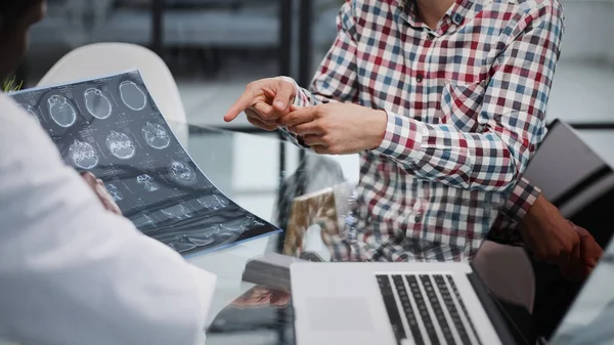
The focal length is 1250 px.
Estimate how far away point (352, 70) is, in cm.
212.5
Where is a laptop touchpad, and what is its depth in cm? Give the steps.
Position in the image: (339, 313)
Opposite edges: (309, 311), (369, 315)
Span in the image = √((369 − 309)² + (315 − 311)²) = 60 px
Physical span ≈ 7.3 cm
Depth = focal length × physical span / span in the image = 1250 × 7.3 / 60 = 152.1 cm
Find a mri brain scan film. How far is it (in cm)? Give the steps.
Position in the image: (140, 163)
Opposite edges: (44, 87), (234, 243)
Span in the image = √((234 − 44)² + (243 − 87)²) = 246 px
Physical span ≈ 36.8 cm
Depth = focal length × physical span / span in the image = 1250 × 36.8 / 246 = 187.0 cm
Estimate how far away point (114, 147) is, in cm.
188.5
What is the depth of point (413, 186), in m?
2.010
